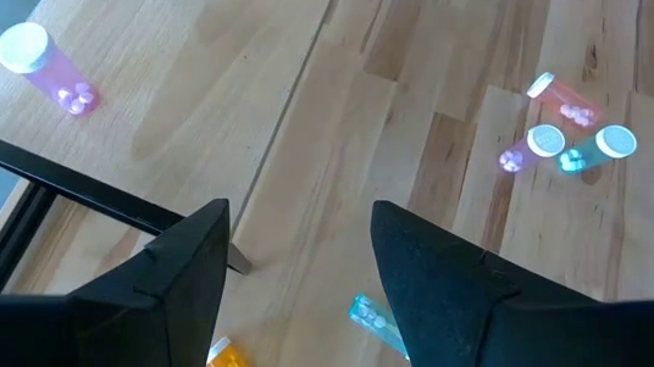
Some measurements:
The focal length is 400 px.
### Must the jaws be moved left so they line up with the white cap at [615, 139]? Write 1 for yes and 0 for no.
0

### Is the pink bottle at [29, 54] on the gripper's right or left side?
left

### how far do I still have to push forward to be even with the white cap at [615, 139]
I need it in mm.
200mm

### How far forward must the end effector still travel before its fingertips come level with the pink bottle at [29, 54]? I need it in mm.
99mm

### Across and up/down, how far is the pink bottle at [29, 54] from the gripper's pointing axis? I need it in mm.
left: 129mm, up: 34mm

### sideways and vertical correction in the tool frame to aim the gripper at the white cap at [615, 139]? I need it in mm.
right: 263mm, down: 42mm

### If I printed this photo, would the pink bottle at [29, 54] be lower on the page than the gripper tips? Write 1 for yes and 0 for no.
0

